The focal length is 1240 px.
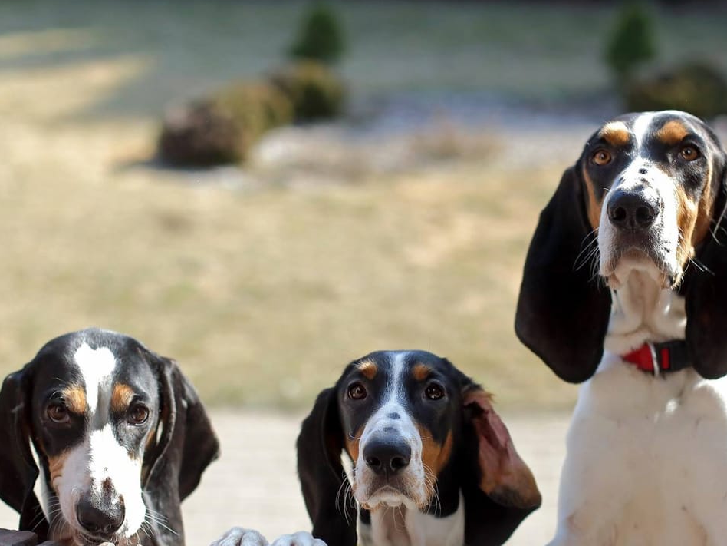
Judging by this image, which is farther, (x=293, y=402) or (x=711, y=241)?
(x=293, y=402)

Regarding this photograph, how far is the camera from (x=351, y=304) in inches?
429

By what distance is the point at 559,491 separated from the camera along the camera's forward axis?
286 cm

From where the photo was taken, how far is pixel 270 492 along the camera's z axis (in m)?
7.04

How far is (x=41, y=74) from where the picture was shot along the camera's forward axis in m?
17.7

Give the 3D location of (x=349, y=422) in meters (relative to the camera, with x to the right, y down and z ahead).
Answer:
(-0.03, 0.34, 2.84)

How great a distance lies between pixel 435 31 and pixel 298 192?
8648 millimetres

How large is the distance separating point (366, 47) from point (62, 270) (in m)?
9.56

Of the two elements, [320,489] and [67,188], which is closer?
[320,489]

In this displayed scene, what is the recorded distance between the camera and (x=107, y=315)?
34.3 ft

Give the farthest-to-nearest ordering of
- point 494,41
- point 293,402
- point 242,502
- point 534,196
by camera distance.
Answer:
point 494,41
point 534,196
point 293,402
point 242,502

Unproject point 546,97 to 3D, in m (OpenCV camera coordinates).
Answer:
(2.43, -2.32, 16.46)

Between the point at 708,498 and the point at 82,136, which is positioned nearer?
the point at 708,498

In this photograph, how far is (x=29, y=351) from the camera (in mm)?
9819

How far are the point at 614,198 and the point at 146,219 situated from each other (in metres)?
10.4

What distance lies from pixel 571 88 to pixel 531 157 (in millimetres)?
3426

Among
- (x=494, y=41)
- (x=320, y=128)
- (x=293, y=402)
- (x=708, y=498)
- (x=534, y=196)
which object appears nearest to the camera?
(x=708, y=498)

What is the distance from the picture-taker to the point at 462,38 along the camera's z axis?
20.7m

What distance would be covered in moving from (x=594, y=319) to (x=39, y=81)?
1565 centimetres

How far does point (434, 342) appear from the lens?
9974 mm

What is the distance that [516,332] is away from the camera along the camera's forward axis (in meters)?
2.97

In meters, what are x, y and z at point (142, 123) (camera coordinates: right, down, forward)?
(-2.78, -1.88, 15.73)

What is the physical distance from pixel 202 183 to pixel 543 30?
31.6 feet
